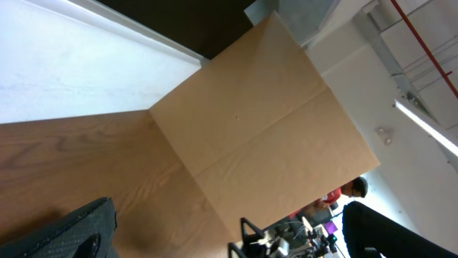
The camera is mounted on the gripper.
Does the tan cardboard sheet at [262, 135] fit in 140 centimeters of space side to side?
Yes

